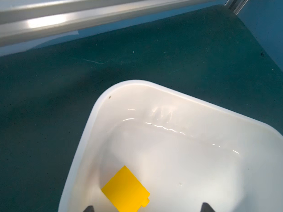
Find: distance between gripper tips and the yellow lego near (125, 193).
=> About 56 millimetres
